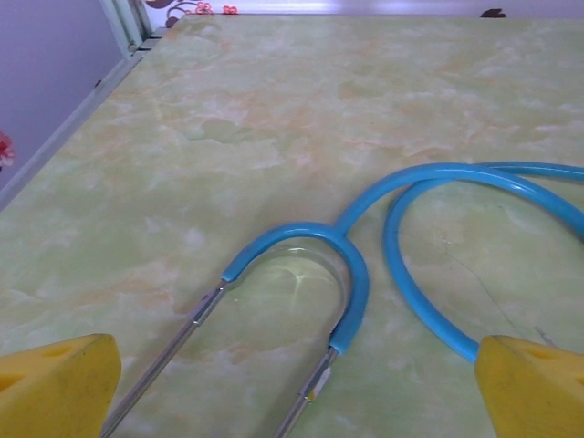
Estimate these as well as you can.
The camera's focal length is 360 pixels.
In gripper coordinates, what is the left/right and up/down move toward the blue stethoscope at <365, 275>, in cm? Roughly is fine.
Right by 3 centimetres; down by 4 centimetres

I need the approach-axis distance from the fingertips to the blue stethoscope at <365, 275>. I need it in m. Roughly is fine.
0.07 metres

